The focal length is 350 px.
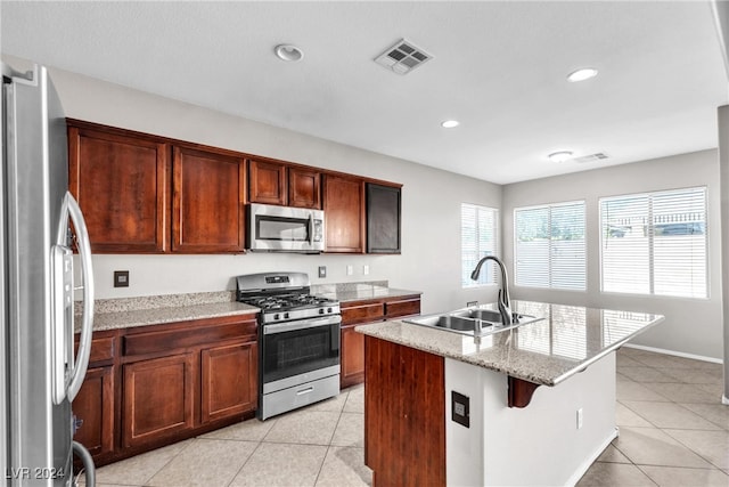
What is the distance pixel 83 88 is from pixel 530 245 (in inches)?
252

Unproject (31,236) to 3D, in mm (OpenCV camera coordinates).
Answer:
(-909, -19, 946)

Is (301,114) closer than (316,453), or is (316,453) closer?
(316,453)

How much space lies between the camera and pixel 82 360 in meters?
1.14

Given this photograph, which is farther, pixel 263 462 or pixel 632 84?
pixel 632 84

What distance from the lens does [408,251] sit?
494 centimetres

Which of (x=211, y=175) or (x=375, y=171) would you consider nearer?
(x=211, y=175)

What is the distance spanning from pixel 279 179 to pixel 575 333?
8.80 feet

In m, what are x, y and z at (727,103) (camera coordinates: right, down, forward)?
(3.23, -1.25, 3.09)

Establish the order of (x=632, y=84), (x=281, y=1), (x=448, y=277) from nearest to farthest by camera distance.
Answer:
(x=281, y=1)
(x=632, y=84)
(x=448, y=277)

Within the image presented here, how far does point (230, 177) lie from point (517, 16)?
2.40m

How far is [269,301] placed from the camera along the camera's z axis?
10.4 ft

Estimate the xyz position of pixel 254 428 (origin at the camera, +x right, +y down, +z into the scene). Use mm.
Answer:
(-860, 1443, 2713)

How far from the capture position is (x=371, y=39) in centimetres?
214

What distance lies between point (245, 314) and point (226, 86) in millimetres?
1810

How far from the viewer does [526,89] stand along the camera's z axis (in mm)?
2793

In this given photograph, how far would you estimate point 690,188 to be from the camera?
14.9 ft

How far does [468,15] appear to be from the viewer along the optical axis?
1919mm

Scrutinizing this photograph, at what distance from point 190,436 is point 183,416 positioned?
0.20m

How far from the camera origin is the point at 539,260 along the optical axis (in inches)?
242

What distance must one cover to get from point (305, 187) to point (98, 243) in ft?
5.83

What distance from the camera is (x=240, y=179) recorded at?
308cm

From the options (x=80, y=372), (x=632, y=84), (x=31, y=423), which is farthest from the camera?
(x=632, y=84)
